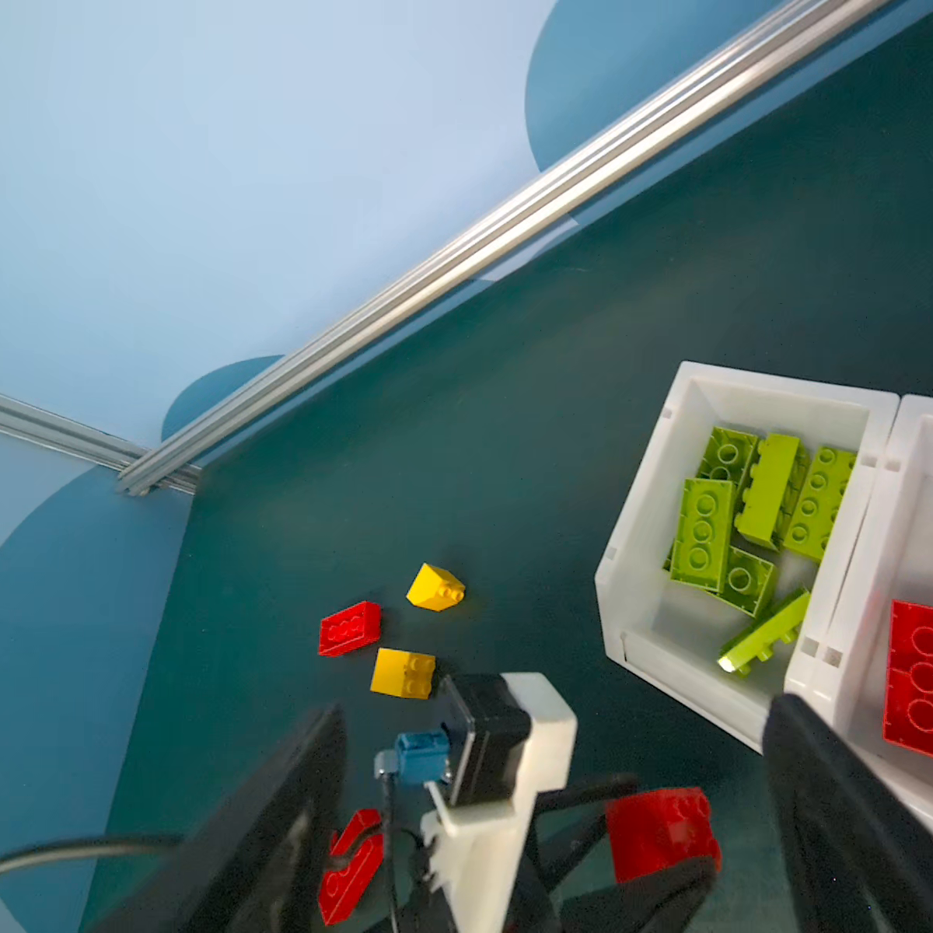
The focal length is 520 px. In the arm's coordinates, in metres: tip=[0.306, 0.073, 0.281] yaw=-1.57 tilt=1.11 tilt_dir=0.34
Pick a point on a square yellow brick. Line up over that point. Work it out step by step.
Square yellow brick: at (404, 672)
Going straight down, the gripper lands at: (804, 749)
Offset right in the picture ~ -0.286 m
Offset up in the picture ~ 0.057 m
Picture right, in the arm's axes = (cos(yaw), sin(yaw)) = (cos(-1.57), sin(-1.57)) = (0.001, -1.000)
Picture up, in the arm's axes = (-sin(yaw), cos(yaw)) = (1.000, 0.001)
Move = offset right * picture right + offset up * picture up = -0.286 * (0.001, -1.000) + 0.057 * (1.000, 0.001) = (0.057, 0.286) m
New position = tip + move = (0.306, 0.073) + (0.057, 0.286) = (0.363, 0.359) m
Distance to move = sqrt(0.057**2 + 0.286**2) = 0.292 m
Already lined up (within 0.02 m)? 0.292 >= 0.02, so no
